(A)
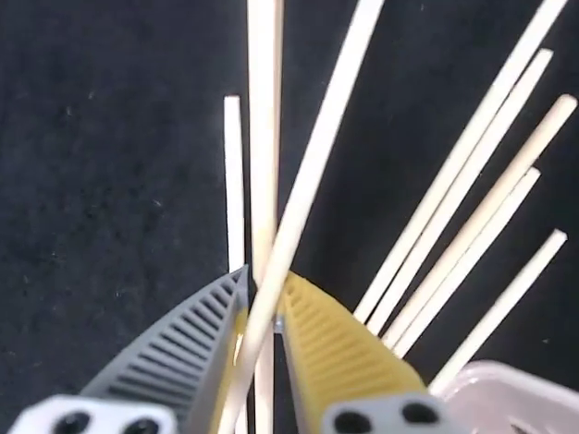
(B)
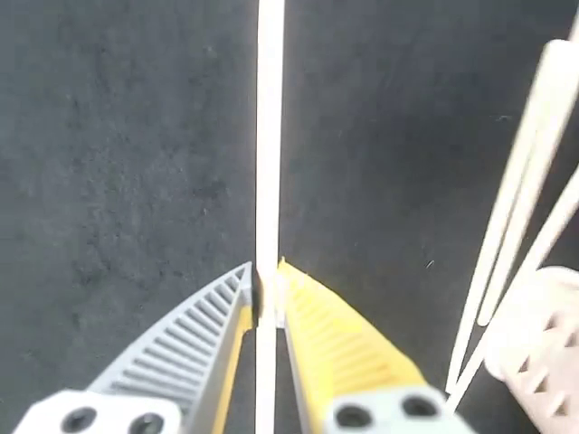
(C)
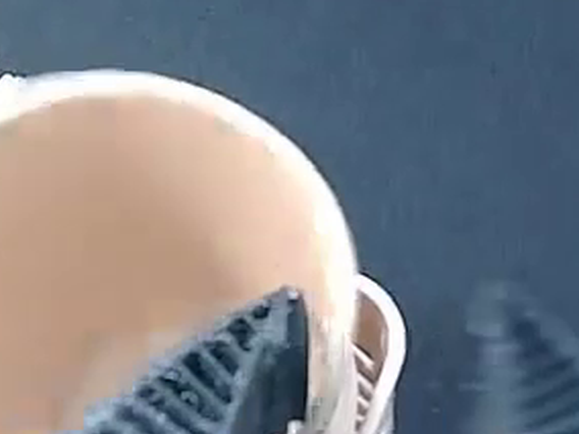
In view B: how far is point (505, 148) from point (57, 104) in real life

228 mm

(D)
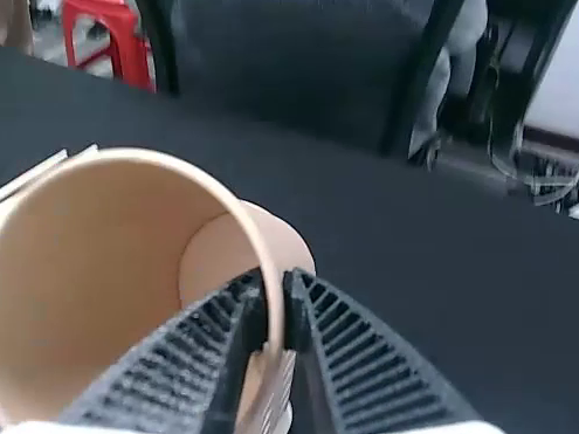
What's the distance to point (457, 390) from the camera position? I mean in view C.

344 mm

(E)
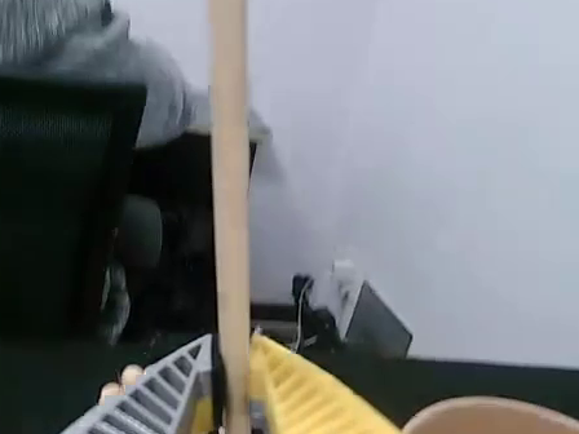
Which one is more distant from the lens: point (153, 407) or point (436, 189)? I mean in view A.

Point (436, 189)

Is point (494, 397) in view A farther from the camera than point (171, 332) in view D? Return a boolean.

True

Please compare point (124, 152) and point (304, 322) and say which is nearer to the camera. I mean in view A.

Point (304, 322)

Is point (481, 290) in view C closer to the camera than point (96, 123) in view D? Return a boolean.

True

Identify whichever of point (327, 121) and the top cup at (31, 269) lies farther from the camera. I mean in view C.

Point (327, 121)

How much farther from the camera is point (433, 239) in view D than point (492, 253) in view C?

96 mm

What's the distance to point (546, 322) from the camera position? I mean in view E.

911 mm

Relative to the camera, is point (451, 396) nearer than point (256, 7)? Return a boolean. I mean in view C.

True

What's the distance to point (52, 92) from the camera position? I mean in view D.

597 mm

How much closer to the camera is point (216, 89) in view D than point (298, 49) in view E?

805 mm

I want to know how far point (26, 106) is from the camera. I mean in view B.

211 mm

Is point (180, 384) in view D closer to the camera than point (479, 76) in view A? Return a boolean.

True

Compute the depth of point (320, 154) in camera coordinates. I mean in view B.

212 mm

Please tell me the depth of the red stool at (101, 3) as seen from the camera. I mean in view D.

1390 mm

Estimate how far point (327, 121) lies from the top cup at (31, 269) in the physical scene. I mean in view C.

242 mm

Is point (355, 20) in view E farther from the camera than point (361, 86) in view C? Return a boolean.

True

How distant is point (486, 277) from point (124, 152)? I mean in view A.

141 mm

